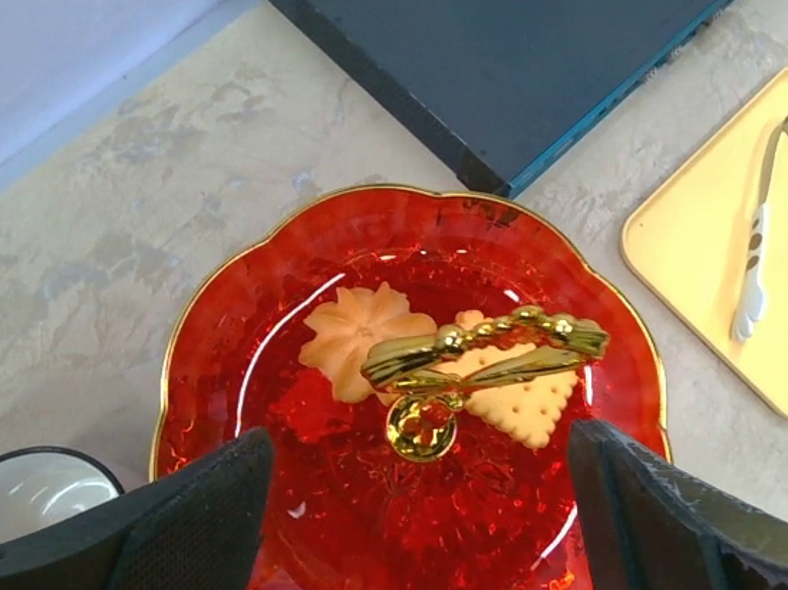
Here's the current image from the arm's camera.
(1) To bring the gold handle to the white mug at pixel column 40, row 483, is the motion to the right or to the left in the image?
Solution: Left
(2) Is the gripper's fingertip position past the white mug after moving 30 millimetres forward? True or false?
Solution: False
